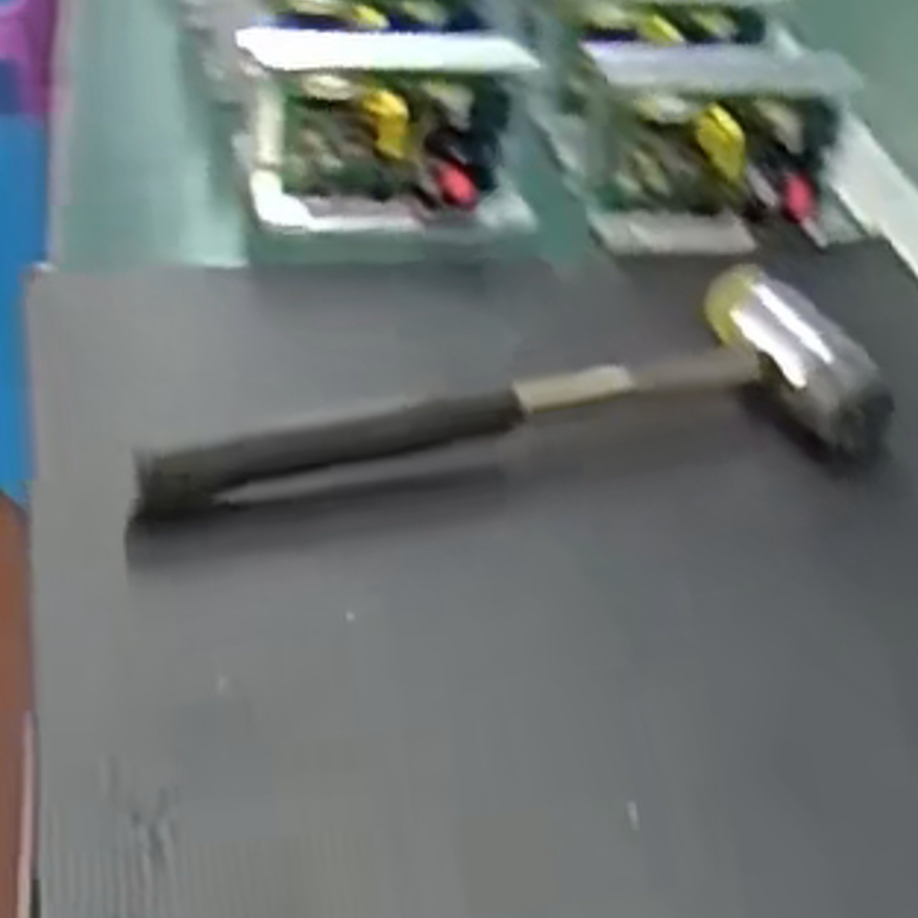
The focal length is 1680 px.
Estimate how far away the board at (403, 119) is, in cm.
79.6
